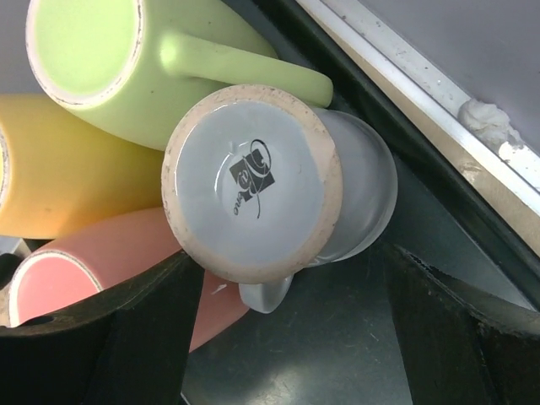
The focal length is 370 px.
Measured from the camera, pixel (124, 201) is 20.3 centimetres away.
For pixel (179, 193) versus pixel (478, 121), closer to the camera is pixel (179, 193).
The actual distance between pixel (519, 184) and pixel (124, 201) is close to 21.0 centimetres.
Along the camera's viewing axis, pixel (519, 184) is 18.1 centimetres out.
